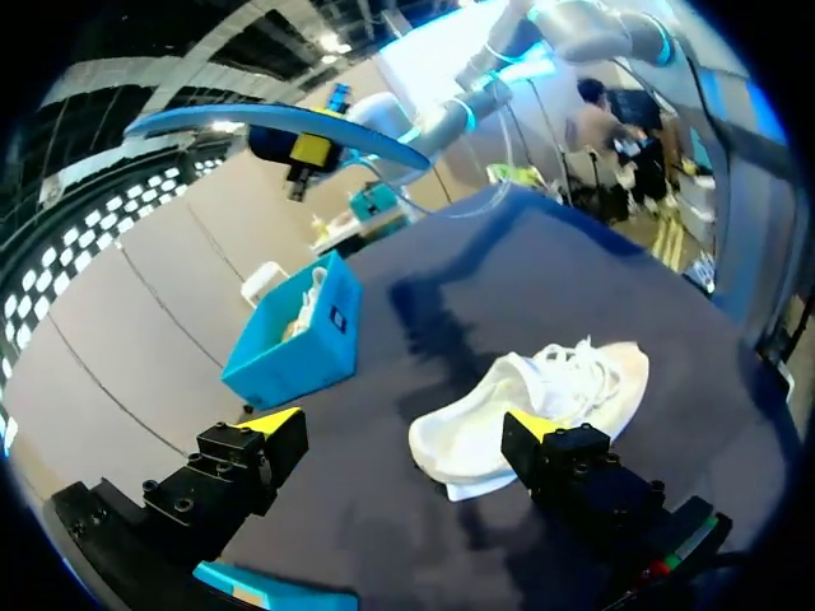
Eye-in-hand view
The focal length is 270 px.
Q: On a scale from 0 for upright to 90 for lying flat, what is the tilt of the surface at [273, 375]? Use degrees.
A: 2
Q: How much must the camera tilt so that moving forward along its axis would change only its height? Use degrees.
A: 58
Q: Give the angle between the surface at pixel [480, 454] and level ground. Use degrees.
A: 29
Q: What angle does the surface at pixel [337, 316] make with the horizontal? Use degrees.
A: 89
